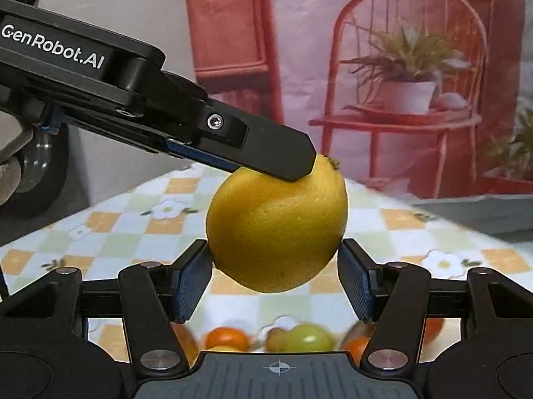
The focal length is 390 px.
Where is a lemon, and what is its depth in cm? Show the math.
Position in the image: (273, 232)
Endpoints: (207, 238), (347, 215)
Apparent size = √((347 - 207)² + (238 - 215)²) = 142 px
Real size ≈ 4.9 cm
Distance = focal length · real size / apparent size = 390 · 4.9 / 142 = 13.5 cm
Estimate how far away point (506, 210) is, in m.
1.028
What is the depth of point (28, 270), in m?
0.429
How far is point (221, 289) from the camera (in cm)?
40.7
